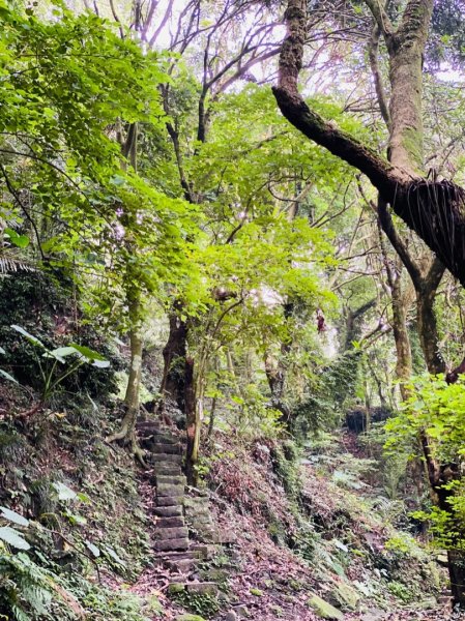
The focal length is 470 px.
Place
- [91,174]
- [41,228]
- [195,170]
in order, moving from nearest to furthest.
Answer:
[91,174] → [41,228] → [195,170]

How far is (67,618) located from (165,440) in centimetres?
520

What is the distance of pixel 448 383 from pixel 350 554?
7.20m

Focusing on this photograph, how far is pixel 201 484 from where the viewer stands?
26.7 feet

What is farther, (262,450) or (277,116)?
(262,450)

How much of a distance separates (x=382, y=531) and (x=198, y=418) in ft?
25.8

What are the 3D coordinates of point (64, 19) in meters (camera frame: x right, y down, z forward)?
(-1.19, -2.06, 3.36)

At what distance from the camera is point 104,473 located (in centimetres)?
637

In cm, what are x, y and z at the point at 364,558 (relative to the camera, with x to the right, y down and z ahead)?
(307, 579, 1109)

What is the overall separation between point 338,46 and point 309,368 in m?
8.03

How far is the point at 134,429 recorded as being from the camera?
25.4 ft

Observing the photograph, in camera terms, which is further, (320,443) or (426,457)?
(320,443)

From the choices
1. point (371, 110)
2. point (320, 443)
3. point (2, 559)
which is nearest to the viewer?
point (2, 559)

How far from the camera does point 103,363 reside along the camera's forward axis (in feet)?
12.5

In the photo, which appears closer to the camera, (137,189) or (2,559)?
(2,559)

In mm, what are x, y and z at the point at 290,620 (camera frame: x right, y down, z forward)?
(740, 3960, 6062)

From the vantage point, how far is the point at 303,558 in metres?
9.26

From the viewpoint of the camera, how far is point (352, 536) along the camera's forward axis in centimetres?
1148

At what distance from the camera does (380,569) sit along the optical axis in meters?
11.2

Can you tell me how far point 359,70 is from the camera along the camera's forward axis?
11398 mm

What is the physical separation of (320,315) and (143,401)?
4234 mm

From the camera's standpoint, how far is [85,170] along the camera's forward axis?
3.55 metres

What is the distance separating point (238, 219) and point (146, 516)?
5.77m
